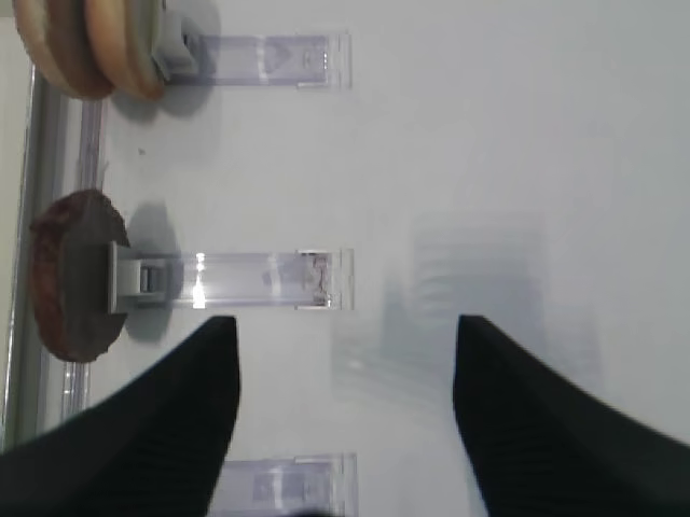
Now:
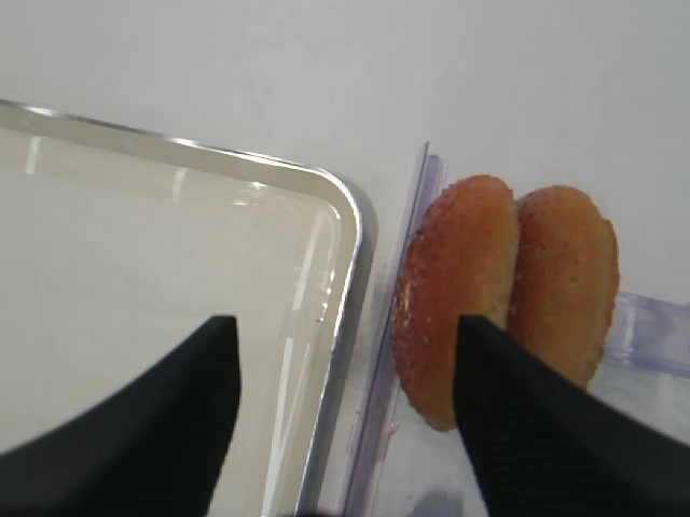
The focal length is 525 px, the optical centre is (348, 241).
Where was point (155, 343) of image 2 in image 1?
out of view
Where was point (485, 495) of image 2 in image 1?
on the gripper
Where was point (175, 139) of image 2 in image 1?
out of view
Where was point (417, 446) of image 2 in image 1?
[122, 175]
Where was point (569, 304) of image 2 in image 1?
out of view
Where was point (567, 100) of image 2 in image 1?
out of view
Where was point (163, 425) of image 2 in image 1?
on the gripper
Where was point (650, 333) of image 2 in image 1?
[272, 61]
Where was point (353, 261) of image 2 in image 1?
hidden
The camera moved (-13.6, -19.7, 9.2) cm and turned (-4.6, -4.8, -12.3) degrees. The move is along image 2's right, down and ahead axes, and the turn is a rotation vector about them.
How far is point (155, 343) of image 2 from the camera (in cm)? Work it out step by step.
In image 1: out of view, so can't triangulate
Depth by eye ≈ 26.5 cm
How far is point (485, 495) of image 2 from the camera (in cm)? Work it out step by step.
In image 1: it moves with the camera, so can't triangulate
Depth by eye ≈ 9.6 cm
